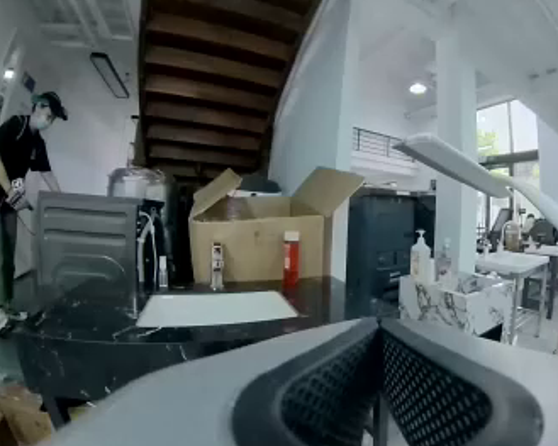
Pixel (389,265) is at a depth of 64 in.
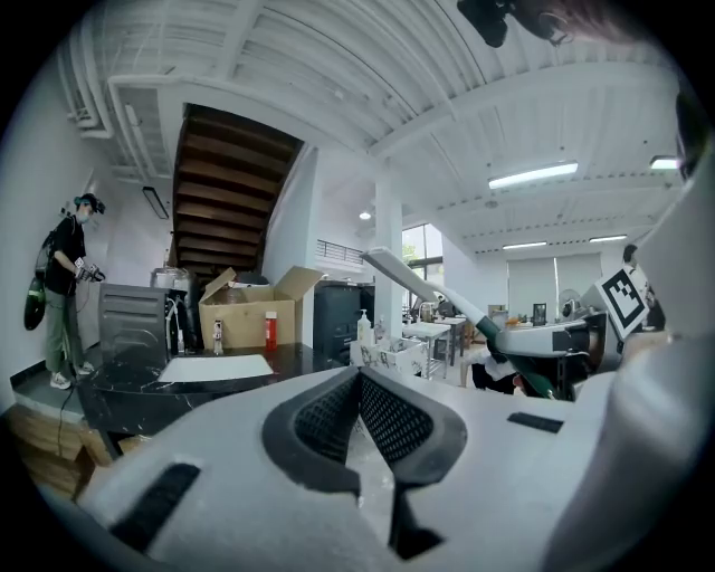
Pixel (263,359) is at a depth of 28 in.
